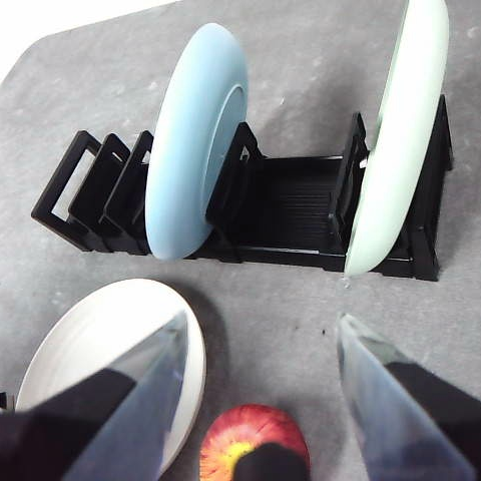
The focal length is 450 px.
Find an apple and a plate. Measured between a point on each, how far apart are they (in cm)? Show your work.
Apple: pixel (248, 426), depth ≈ 29.0 cm
Plate: pixel (202, 110), depth ≈ 30.4 cm
Offset across the image ≈ 20.9 cm
Depth offset = 30.4 - 29.0 = 1.4 cm
Distance = sqrt(offset across the image^2 + depth offset^2) = sqrt(20.9^2 + 1.4^2) = 20.9 cm
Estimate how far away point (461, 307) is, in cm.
33.0
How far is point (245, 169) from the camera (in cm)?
45.2
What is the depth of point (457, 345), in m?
0.318
